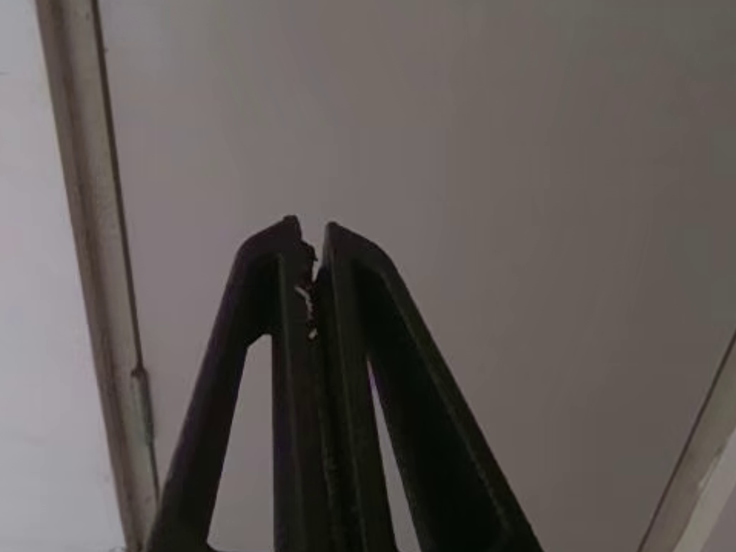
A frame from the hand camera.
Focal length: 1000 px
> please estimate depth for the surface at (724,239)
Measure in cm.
I'd estimate 76.4 centimeters.
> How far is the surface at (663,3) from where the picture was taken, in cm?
Approximately 65.0 centimeters.
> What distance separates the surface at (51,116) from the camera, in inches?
About 26.7 inches.
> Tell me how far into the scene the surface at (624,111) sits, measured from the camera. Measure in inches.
I'd say 27.5 inches.
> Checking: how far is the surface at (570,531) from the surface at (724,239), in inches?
Just about 14.5 inches.
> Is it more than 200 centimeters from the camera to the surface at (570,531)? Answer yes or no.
no
